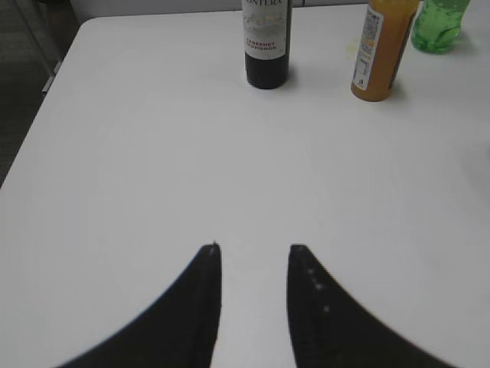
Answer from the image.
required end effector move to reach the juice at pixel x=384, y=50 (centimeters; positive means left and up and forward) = (-15.4, 5.2, 35.8)
